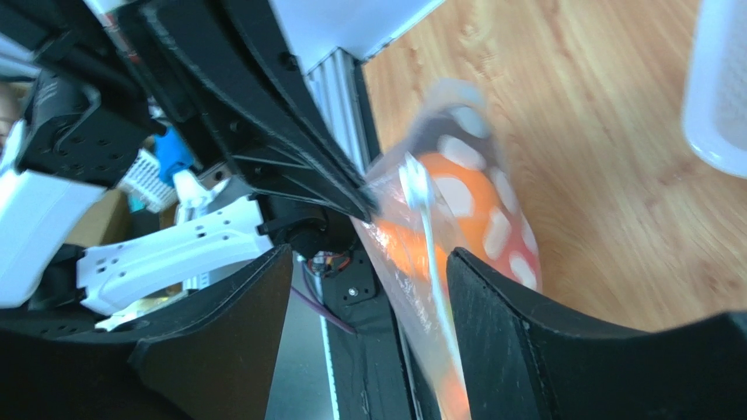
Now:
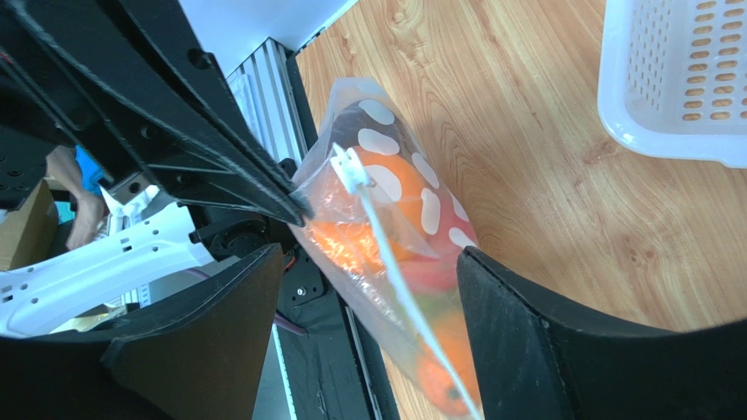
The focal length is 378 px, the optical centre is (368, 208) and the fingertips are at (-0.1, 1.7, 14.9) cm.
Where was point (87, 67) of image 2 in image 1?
[198, 67]
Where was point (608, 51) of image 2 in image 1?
[698, 67]
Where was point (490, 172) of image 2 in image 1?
[555, 187]
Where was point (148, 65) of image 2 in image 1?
[244, 66]
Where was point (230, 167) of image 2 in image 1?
[309, 163]
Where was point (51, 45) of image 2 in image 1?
[170, 48]
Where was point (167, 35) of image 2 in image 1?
[263, 39]
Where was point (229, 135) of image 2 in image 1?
[309, 133]
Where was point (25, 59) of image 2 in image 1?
[149, 59]
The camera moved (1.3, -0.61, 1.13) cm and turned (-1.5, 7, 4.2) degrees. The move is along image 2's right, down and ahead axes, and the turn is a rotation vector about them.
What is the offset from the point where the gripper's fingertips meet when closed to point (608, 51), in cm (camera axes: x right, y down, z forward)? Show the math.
Same point in image 1: (698, 67)
Lens distortion: small
Corrected for the turn = (698, 67) rotated by (1.5, -7, -4.2) degrees = (617, 48)
Disparity in x = 617 - 608 = 9 px, too small to triangulate
Estimated depth ≈ 23.1 cm
Right of the camera ≈ 14.9 cm
Down from the camera ≈ -9.8 cm
Offset = (right, down, depth) - fingertips = (14.9, -9.8, 23.1) - (-0.1, 1.7, 14.9) = (15.0, -11.5, 8.2) cm
Would closing now pinch that exact spot? no
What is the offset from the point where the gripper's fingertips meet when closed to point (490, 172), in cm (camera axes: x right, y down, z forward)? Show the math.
Same point in image 1: (555, 187)
Lens distortion: small
Corrected for the turn = (555, 187) rotated by (1.5, -7, -4.2) degrees = (499, 167)
Disparity in x = 499 - 490 = 9 px, too small to triangulate
Estimated depth ≈ 37.6 cm
Right of the camera = (x - centre x) × depth / focal length = (490 - 368) × 37.6 / 378 = 12.1 cm
Down from the camera = (y - centre y) × depth / focal length = (172 - 208) × 37.6 / 378 = -3.6 cm
Offset = (right, down, depth) - fingertips = (12.1, -3.6, 37.6) - (-0.1, 1.7, 14.9) = (12.2, -5.3, 22.7) cm
Would closing now pinch that exact spot? no
